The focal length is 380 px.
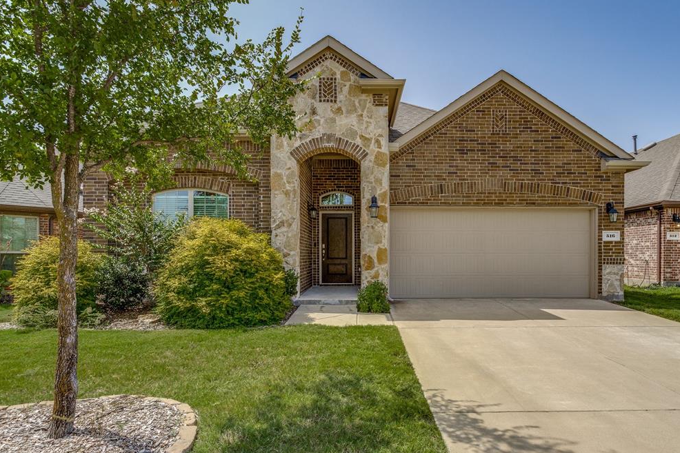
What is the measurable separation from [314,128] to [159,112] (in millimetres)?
5560

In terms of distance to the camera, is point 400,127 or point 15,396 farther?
point 400,127

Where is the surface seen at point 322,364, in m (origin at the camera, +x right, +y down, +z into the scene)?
(-0.20, 1.58, 4.30)

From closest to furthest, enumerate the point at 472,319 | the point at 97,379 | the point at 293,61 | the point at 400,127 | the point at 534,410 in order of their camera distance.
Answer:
the point at 534,410, the point at 97,379, the point at 472,319, the point at 293,61, the point at 400,127

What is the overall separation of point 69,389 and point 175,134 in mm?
2031

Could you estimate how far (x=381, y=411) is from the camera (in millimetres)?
3123

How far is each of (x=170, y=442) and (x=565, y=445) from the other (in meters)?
2.83

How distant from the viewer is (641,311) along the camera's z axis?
7794 millimetres

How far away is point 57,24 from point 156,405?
290 cm

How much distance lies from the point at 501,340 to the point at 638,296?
675 cm

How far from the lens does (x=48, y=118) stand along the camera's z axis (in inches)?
91.2

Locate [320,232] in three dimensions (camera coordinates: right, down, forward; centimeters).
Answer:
(-58, 16, 1113)

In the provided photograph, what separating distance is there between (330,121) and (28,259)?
6.41 meters

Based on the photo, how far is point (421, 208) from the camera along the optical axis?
9258mm

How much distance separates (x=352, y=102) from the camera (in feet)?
27.5

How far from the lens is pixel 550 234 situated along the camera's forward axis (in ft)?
30.9

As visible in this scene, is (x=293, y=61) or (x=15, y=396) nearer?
(x=15, y=396)

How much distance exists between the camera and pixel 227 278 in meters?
6.48

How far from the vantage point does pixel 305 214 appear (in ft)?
32.1

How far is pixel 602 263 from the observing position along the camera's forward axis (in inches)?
360

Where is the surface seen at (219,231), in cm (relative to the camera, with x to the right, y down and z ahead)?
(-219, 9, 685)

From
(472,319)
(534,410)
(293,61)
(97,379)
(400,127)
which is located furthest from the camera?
(400,127)

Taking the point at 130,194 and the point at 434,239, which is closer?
the point at 130,194
